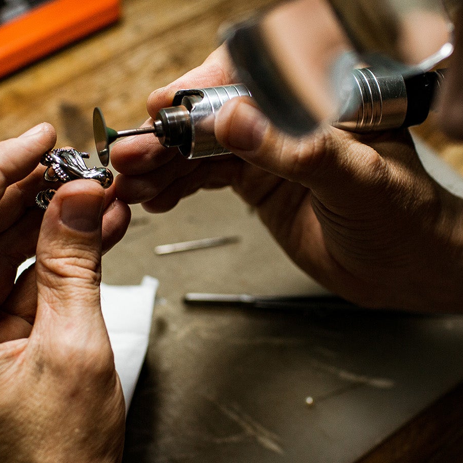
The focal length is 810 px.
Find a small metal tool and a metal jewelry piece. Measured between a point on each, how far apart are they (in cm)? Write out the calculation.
Small metal tool: pixel (203, 104), depth ~ 29.5 cm
Metal jewelry piece: pixel (69, 171), depth ~ 31.0 cm
Offset across the image ~ 5.7 cm
Depth offset = 31.0 - 29.5 = 1.5 cm
Straight-line distance = sqrt(offset across the image**2 + depth offset**2) = sqrt(5.7**2 + 1.5**2) = 5.9 cm
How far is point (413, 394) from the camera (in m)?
0.384
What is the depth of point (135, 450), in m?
0.358
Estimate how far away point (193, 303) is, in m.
0.404
